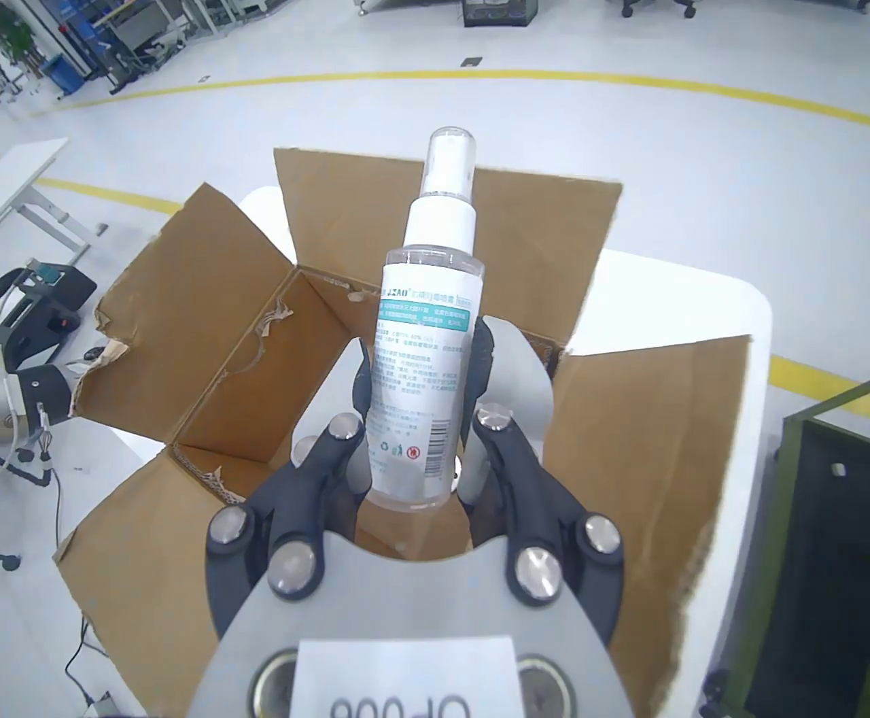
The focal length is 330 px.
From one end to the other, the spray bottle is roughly 14.4 cm.
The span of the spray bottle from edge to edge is 3.5 cm.
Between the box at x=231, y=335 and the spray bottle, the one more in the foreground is the spray bottle.
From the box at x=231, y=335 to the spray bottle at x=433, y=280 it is 30.3 cm.
